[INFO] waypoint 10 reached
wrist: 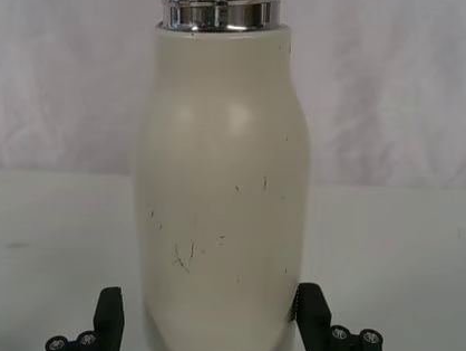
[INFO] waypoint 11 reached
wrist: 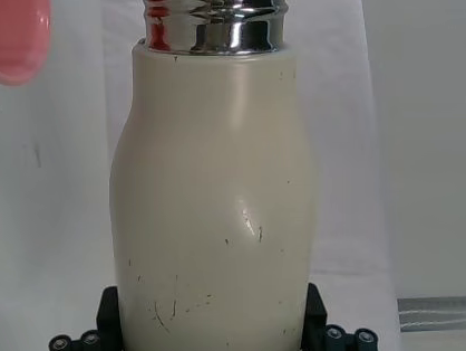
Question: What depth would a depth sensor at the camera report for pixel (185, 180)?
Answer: Approx. 3.9 in

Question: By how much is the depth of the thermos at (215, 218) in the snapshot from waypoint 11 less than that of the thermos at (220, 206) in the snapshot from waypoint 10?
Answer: 1.2 in

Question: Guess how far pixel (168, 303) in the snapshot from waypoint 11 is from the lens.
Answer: Approx. 4.4 in

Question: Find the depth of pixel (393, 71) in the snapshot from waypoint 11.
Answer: Approx. 28.8 in

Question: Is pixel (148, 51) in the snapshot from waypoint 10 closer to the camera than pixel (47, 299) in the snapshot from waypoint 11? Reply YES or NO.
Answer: NO

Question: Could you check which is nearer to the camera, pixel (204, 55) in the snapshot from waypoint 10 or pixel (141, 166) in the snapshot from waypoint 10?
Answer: Pixel (204, 55) in the snapshot from waypoint 10

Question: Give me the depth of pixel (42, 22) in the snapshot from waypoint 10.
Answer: Approx. 19.8 in

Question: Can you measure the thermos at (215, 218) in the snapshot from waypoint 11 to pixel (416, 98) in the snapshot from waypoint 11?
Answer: Approx. 27.9 in

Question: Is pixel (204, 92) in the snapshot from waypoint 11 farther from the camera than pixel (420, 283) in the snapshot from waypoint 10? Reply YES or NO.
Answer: NO

